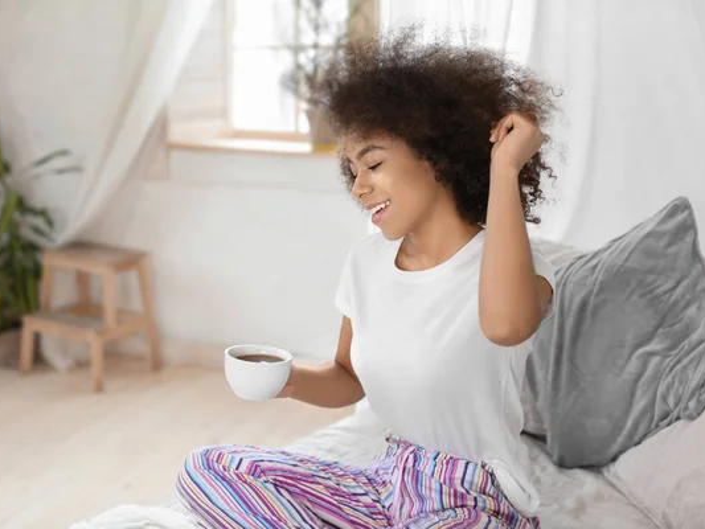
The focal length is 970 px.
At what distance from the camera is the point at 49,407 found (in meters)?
3.16

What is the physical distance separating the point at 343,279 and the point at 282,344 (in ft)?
6.57

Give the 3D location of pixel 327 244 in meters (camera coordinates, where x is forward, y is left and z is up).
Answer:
(3.36, 0.09, 0.07)

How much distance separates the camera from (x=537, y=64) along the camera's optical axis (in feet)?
7.44

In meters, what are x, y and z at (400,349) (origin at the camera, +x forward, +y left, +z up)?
(1.37, -0.07, -0.12)

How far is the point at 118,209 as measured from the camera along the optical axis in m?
3.62

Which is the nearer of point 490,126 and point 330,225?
point 490,126

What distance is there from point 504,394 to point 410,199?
0.30m

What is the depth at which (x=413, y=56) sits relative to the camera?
1.37 m

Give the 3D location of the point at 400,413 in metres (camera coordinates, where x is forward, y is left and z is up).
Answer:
(1.40, -0.07, -0.21)

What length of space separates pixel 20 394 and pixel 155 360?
50 centimetres

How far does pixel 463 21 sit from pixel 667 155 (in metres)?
0.55

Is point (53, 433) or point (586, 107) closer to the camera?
point (586, 107)

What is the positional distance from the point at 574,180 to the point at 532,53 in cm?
31

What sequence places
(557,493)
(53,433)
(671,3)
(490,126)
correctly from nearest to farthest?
(490,126) → (557,493) → (671,3) → (53,433)

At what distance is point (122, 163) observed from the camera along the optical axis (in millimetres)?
3336

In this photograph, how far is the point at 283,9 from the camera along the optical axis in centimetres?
349

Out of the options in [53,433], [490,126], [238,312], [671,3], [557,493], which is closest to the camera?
[490,126]

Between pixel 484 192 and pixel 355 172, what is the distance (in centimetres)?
20

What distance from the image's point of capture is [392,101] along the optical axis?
4.43 ft

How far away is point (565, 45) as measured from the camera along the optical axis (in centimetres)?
225

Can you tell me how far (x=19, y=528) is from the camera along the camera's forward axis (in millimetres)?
2349

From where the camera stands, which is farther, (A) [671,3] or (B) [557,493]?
(A) [671,3]
